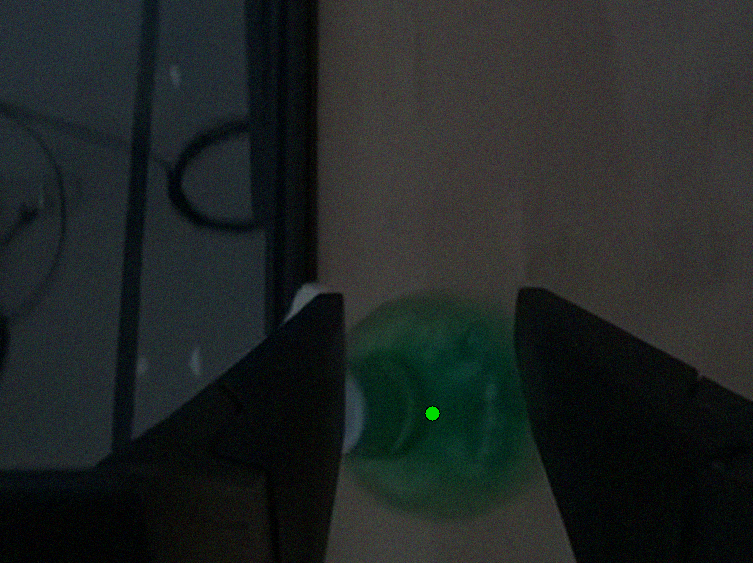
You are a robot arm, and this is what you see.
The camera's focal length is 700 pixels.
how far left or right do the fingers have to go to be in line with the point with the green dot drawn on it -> right 1.5 cm
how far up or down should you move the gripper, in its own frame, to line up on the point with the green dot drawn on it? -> down 9.9 cm
